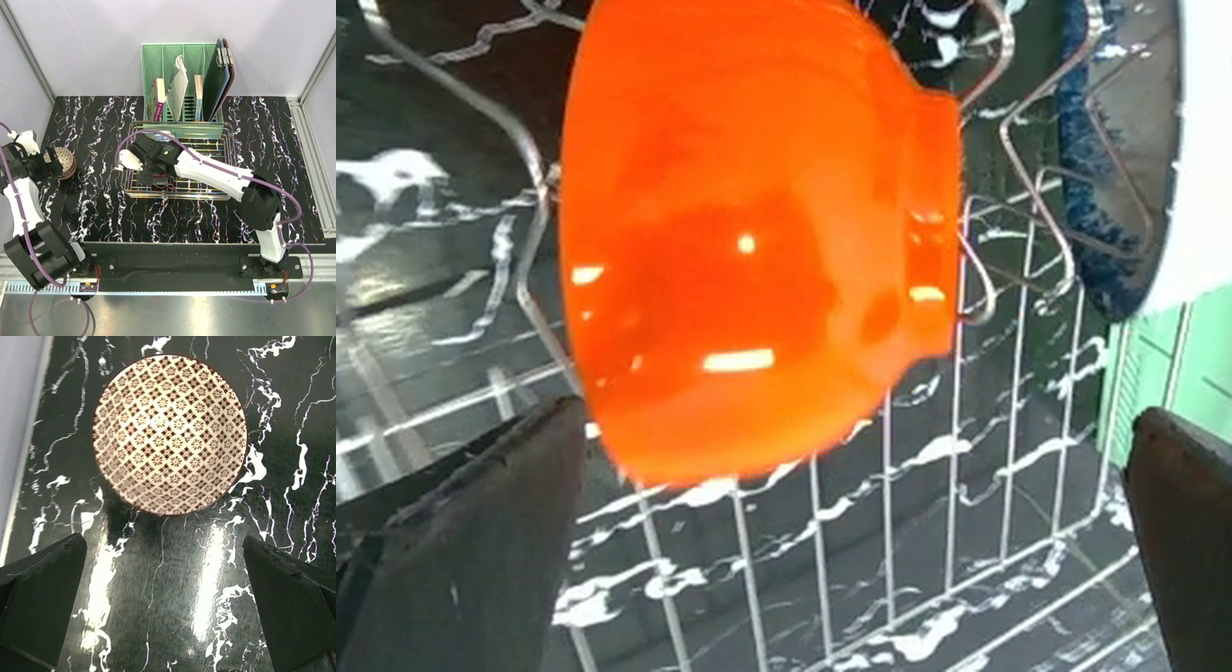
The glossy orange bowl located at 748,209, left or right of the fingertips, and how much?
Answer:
With respect to the gripper tips, the lateral displacement of the glossy orange bowl located at 748,209 is 17 mm to the left.
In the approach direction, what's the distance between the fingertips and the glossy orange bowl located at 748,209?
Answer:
In the gripper's forward direction, the gap from the tips to the glossy orange bowl located at 748,209 measures 31 mm.
